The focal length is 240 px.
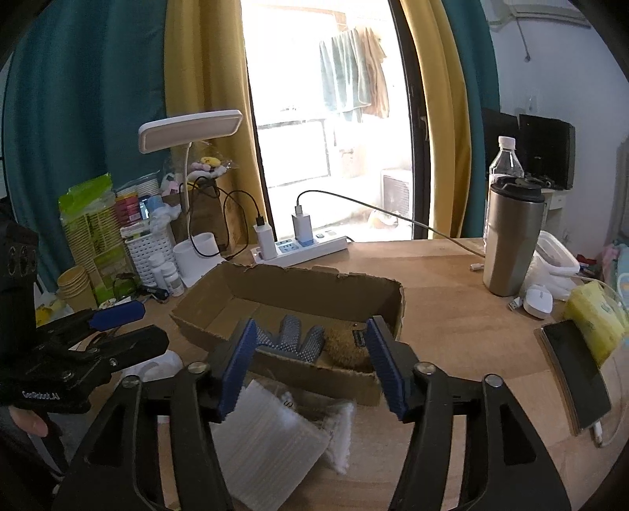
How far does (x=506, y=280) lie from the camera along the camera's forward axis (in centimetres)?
26.4

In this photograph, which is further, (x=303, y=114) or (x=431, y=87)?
(x=303, y=114)

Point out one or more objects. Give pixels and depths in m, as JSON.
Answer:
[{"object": "cardboard box", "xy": [299, 291], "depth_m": 0.318}, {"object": "worktop", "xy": [452, 315], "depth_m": 0.278}]

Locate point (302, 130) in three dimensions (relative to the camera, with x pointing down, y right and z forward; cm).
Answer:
(-98.2, -6.0, 170.1)

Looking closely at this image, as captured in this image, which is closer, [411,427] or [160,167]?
[411,427]

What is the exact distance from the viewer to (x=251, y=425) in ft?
0.481

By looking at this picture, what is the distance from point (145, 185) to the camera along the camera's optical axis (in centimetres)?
53.7

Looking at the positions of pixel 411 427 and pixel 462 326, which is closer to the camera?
pixel 411 427

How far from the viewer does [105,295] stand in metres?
0.371

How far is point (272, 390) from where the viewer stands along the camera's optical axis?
0.228m

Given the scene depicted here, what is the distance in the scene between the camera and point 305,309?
0.326 metres

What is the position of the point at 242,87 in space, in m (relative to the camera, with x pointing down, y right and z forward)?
(-0.421, -0.168, 0.474)

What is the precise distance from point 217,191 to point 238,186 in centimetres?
14.4

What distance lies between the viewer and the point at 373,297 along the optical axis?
0.901ft

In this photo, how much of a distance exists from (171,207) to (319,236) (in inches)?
12.70

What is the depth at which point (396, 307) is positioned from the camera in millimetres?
255

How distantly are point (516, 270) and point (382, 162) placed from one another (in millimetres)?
1522

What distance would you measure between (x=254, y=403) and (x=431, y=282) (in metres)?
0.310
